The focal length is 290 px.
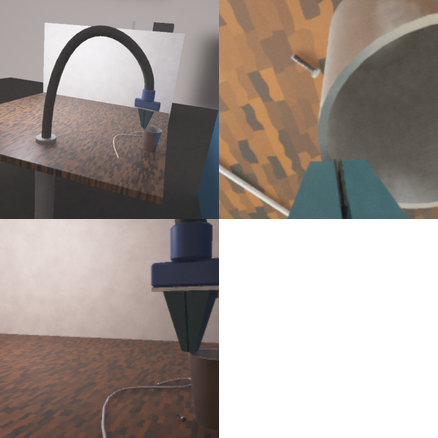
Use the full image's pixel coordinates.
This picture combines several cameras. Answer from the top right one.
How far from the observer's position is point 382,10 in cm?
10.4

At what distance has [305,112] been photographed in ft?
0.719

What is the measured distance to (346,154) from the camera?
127mm

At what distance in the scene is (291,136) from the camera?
0.760ft

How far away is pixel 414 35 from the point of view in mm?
186

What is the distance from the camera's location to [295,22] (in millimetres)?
179

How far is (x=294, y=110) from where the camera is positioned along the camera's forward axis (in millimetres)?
218

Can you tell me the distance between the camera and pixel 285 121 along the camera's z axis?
22.3 centimetres
